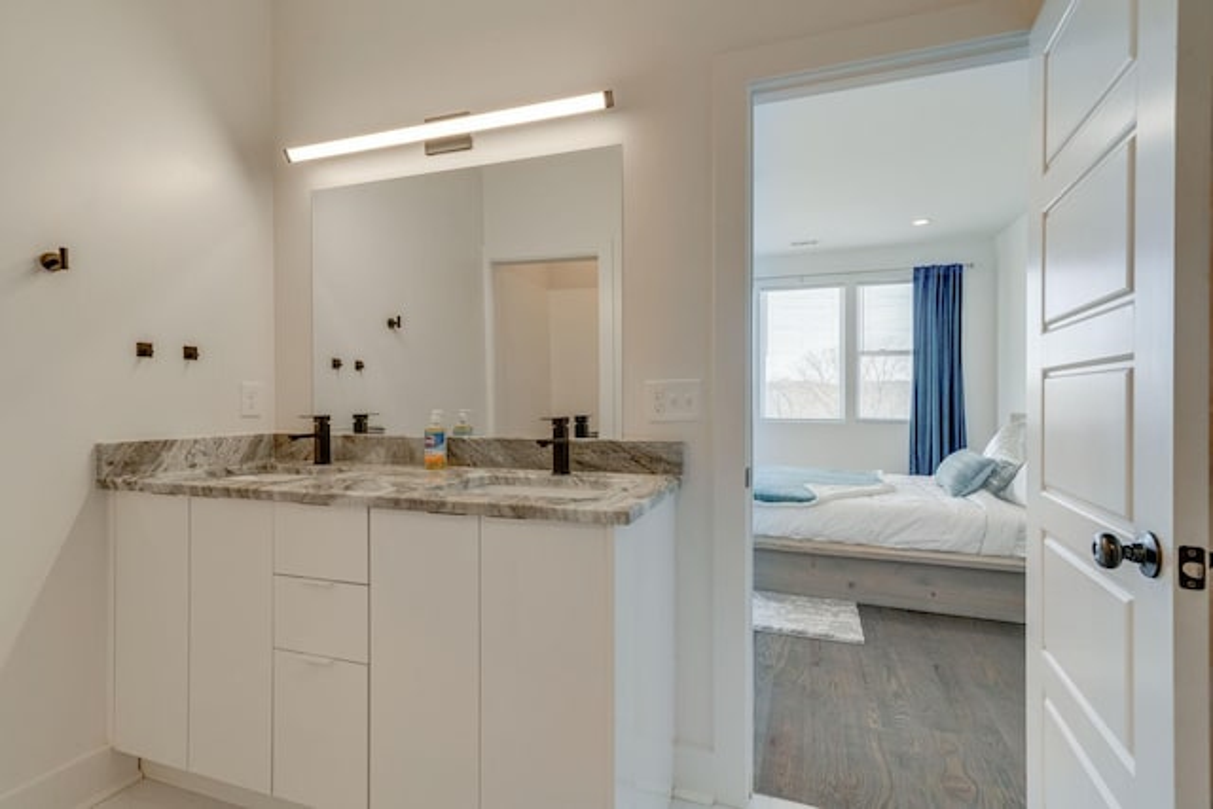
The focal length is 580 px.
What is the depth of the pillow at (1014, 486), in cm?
316.6
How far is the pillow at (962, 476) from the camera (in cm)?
333.8
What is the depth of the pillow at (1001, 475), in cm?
326.6
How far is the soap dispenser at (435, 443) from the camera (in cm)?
189.5
